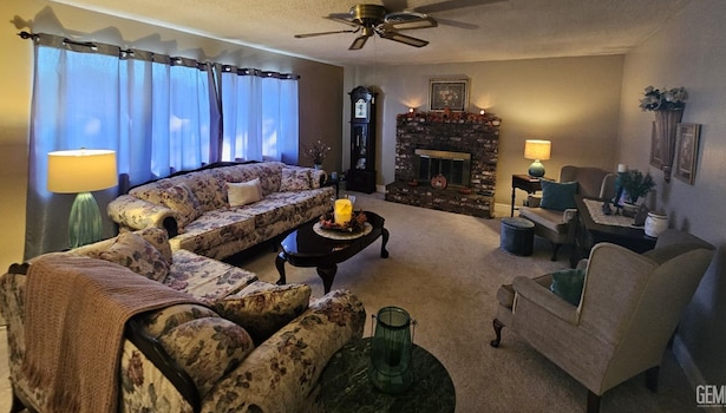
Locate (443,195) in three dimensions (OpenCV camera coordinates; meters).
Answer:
(1.32, -0.18, 6.21)

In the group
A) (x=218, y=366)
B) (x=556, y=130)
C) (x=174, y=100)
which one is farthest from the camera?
(x=556, y=130)

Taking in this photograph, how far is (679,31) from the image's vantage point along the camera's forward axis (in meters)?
3.02

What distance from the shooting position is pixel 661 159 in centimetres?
311

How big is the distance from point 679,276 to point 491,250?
2629mm

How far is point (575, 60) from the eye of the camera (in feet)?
17.4

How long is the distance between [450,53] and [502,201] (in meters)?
2.50

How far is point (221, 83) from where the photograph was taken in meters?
4.72

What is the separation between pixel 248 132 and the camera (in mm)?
5262

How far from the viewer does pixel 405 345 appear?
141cm

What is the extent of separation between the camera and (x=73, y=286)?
148 centimetres

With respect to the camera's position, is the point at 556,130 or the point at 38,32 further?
the point at 556,130

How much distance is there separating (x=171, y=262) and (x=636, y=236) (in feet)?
10.7

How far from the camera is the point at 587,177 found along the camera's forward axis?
4.61m

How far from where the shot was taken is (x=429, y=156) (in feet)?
21.8

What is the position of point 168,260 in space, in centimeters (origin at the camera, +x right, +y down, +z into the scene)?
(-132, 37, 258)

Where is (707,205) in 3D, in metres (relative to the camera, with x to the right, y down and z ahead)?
(2.13, 0.00, 2.32)

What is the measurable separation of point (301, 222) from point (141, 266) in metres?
2.52

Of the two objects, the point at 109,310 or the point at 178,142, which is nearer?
the point at 109,310

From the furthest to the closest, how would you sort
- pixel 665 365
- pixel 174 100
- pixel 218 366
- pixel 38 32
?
pixel 174 100
pixel 38 32
pixel 665 365
pixel 218 366

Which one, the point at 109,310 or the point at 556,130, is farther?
the point at 556,130

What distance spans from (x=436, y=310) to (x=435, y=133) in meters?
4.09

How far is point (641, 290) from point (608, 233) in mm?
1203
